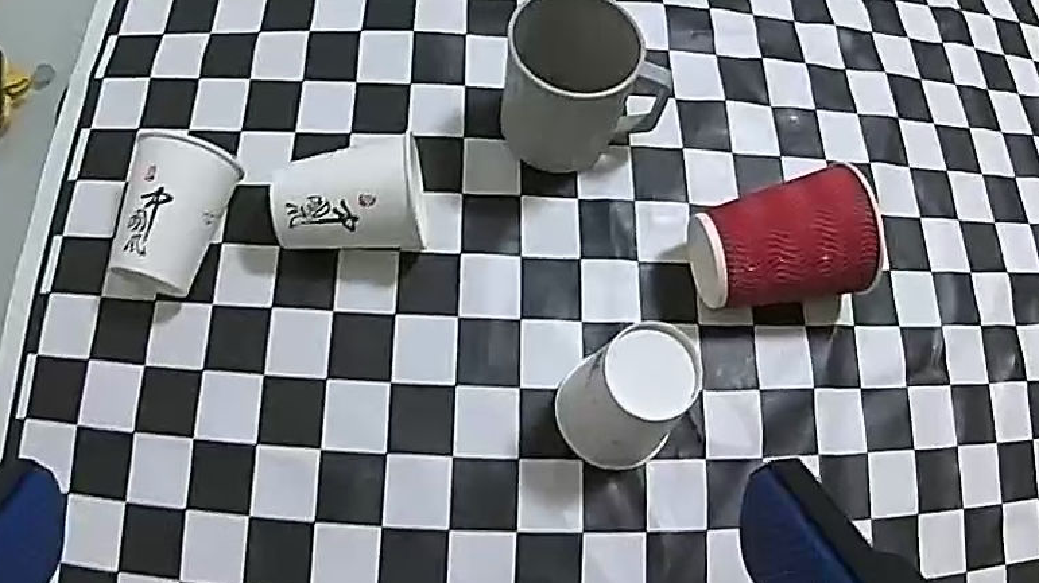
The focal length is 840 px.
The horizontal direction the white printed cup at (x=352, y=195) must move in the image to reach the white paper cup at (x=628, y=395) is right.
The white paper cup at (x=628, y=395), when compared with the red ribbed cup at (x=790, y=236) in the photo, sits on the left.
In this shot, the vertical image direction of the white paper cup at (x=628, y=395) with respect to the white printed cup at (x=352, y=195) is down.
